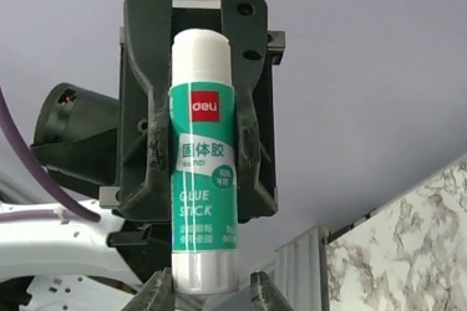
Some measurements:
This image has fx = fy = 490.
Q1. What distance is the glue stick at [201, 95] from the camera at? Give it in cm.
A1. 14 centimetres.

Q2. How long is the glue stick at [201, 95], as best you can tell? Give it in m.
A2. 0.07 metres.

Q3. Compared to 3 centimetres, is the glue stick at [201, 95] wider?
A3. No.

